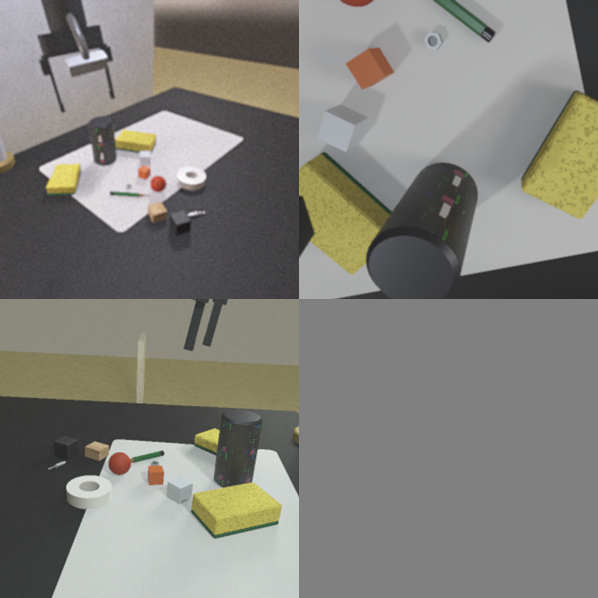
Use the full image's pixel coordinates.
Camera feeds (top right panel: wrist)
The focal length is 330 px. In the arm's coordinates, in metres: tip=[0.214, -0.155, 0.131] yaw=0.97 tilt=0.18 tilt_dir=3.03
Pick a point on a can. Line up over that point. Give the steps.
Can: at (425, 237)
Going straight down, the gripper lands at: (503, 94)
Gap right in the image ≈ -0.041 m
Gap up in the image ≈ -0.071 m
Image right, in the arm's axes = (cos(yaw), sin(yaw)) = (cos(0.97), sin(0.97)) = (0.565, 0.825)
Image up, in the arm's axes = (-sin(yaw), cos(yaw)) = (-0.825, 0.565)
Move = gap right × image right + gap up × image up = -0.041 × (0.565, 0.825) + (-0.071) × (-0.825, 0.565) = (0.035, -0.074) m
New position = tip + move = (0.214, -0.155) + (0.035, -0.074) = (0.249, -0.229) m
Distance to move = √(0.035² + (-0.074)²) = 0.082 m
Lined up already (within 0.02 m)? 0.082 ≥ 0.02, so no
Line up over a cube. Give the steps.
Cube: at (342, 127)
Going straight down, the gripper lands at: (503, 94)
Gap right in the image ≈ -0.138 m
Gap up in the image ≈ -0.029 m
Image right, in the arm's axes = (cos(yaw), sin(yaw)) = (cos(0.97), sin(0.97)) = (0.565, 0.825)
Image up, in the arm's axes = (-sin(yaw), cos(yaw)) = (-0.825, 0.565)
Move = gap right × image right + gap up × image up = -0.138 × (0.565, 0.825) + (-0.029) × (-0.825, 0.565) = (-0.054, -0.130) m
New position = tip + move = (0.214, -0.155) + (-0.054, -0.130) = (0.160, -0.285) m
Distance to move = √((-0.054)² + (-0.130)²) = 0.141 m
Lined up already (within 0.02 m)? 0.141 ≥ 0.02, so no
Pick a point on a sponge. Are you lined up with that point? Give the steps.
Sponge: at (581, 155)
Going straight down, the gripper lands at: (503, 94)
Gap right in the image ≈ 0.068 m
Gap up in the image ≈ -0.043 m
Image right, in the arm's axes = (cos(yaw), sin(yaw)) = (cos(0.97), sin(0.97)) = (0.565, 0.825)
Image up, in the arm's axes = (-sin(yaw), cos(yaw)) = (-0.825, 0.565)
Move = gap right × image right + gap up × image up = 0.068 × (0.565, 0.825) + (-0.043) × (-0.825, 0.565) = (0.074, 0.032) m
New position = tip + move = (0.214, -0.155) + (0.074, 0.032) = (0.288, -0.123) m
Distance to move = √(0.074² + 0.032²) = 0.081 m
Lined up (within 0.02 m)? 0.081 ≥ 0.02, so no
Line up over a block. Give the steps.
Block: at (370, 67)
Going straight down, the gripper lands at: (503, 94)
Gap right in the image ≈ -0.110 m
Gap up in the image ≈ 0.022 m
Image right, in the arm's axes = (cos(yaw), sin(yaw)) = (cos(0.97), sin(0.97)) = (0.565, 0.825)
Image up, in the arm's axes = (-sin(yaw), cos(yaw)) = (-0.825, 0.565)
Move = gap right × image right + gap up × image up = -0.110 × (0.565, 0.825) + 0.022 × (-0.825, 0.565) = (-0.080, -0.078) m
New position = tip + move = (0.214, -0.155) + (-0.080, -0.078) = (0.134, -0.233) m
Distance to move = √((-0.080)² + (-0.078)²) = 0.112 m
Lined up already (within 0.02 m)? 0.112 ≥ 0.02, so no
